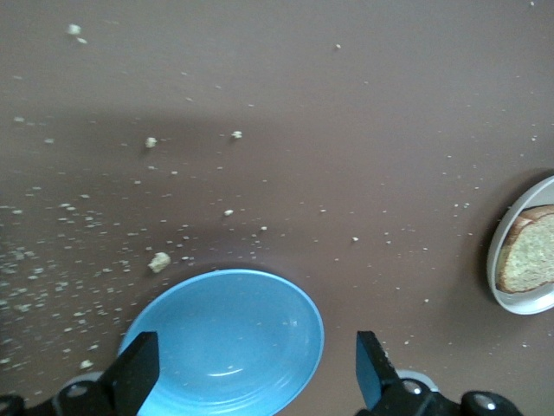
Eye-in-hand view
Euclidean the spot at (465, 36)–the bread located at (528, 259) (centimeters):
27.6
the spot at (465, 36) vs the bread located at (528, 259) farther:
bread located at (528, 259)
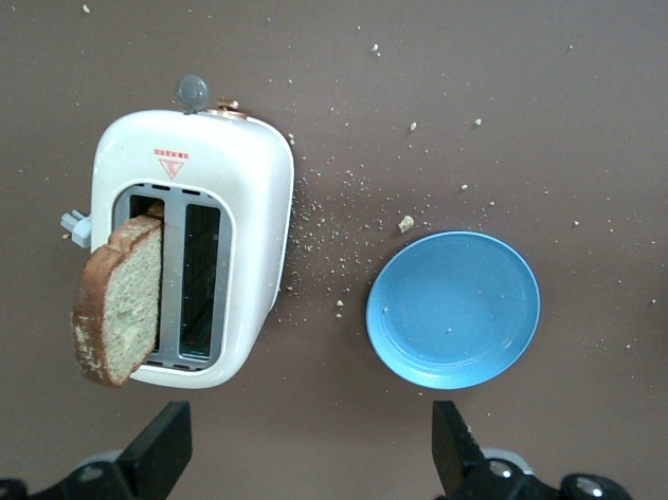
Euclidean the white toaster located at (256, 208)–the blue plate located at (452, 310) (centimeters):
28.7
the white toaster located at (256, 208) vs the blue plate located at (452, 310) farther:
blue plate
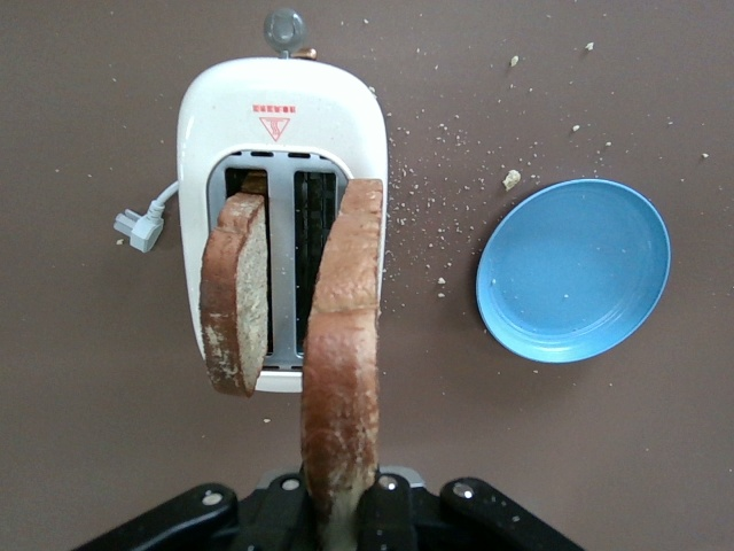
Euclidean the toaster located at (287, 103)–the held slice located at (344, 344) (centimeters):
18.6
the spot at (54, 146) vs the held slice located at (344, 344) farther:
spot at (54, 146)
